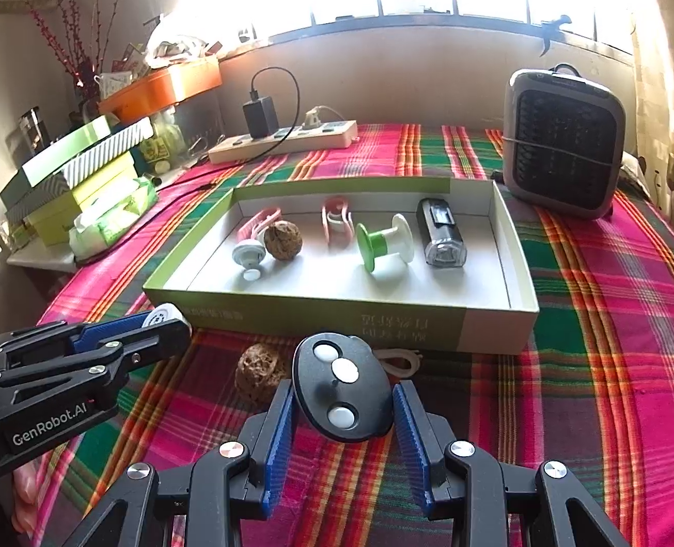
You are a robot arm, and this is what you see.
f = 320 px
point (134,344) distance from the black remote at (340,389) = 9.8 centimeters.
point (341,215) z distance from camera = 25.4 centimeters.
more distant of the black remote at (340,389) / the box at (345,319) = The box.
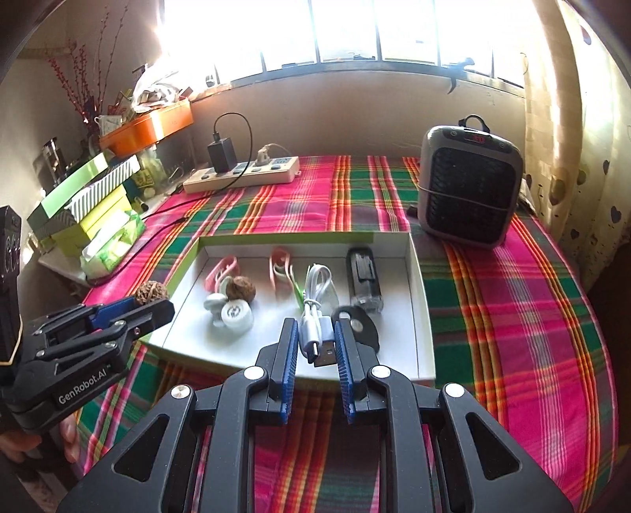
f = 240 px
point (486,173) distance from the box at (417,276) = 13.0 centimeters.
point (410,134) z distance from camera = 47.9 centimeters.
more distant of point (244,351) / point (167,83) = Point (167,83).
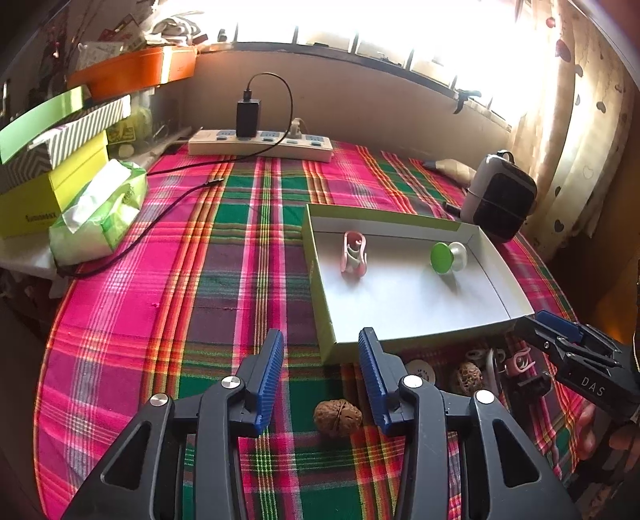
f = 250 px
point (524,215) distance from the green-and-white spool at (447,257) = 21.3 centimeters.
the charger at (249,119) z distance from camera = 34.4 centimeters.
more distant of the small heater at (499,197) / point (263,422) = The small heater at (499,197).
